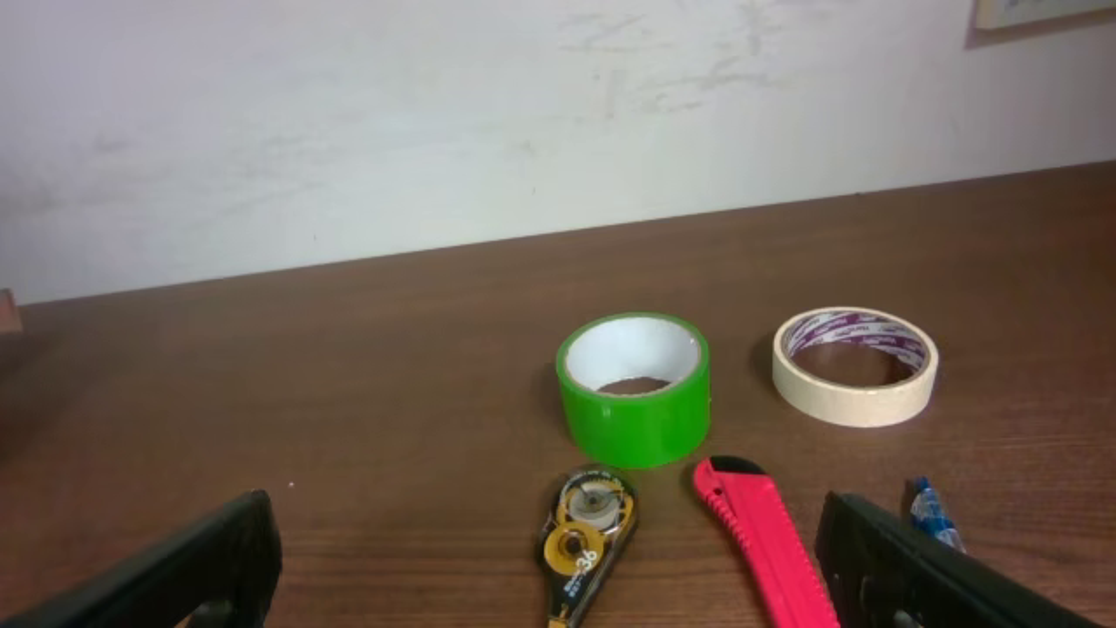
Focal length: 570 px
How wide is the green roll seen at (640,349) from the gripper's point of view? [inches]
3.2
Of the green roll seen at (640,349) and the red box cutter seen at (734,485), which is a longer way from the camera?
green roll
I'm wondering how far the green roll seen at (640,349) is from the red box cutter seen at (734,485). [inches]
4.6
